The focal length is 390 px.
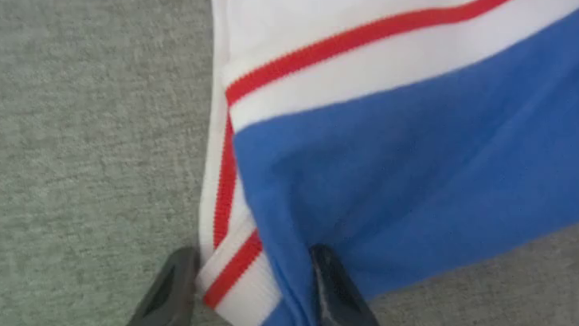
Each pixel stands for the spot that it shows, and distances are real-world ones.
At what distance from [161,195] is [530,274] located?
0.335 ft

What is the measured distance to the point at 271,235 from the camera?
9.5cm

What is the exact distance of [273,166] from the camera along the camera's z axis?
97mm

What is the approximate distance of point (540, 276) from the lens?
0.110 metres

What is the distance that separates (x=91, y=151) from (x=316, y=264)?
6.2 cm

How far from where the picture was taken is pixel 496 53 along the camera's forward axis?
11.6 cm

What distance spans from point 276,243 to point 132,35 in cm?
6.7

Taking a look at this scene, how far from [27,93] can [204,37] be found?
4.7 cm

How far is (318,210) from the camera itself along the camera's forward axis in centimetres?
10.0

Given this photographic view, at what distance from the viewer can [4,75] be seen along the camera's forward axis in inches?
3.89

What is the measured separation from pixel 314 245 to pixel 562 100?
0.081 m

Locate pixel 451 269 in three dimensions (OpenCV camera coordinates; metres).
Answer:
(0.043, 0.029, 0.106)

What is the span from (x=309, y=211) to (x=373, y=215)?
0.059 ft

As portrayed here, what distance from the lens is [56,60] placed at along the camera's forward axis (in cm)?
10.1

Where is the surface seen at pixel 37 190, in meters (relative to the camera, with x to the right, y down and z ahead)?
(-0.062, 0.007, 0.093)

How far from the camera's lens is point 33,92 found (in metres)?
0.099

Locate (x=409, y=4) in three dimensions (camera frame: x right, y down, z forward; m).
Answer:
(0.033, -0.044, 0.116)

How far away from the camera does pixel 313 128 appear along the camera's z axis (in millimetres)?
100
